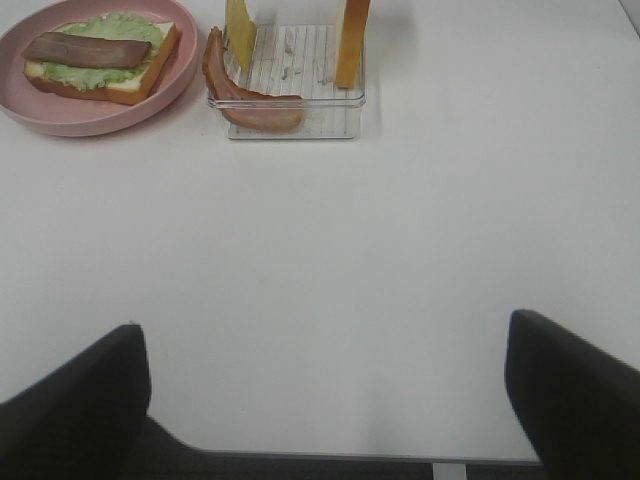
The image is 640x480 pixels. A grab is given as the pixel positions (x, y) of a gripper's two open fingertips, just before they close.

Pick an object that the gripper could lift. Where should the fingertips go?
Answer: [[213, 148], [272, 86]]

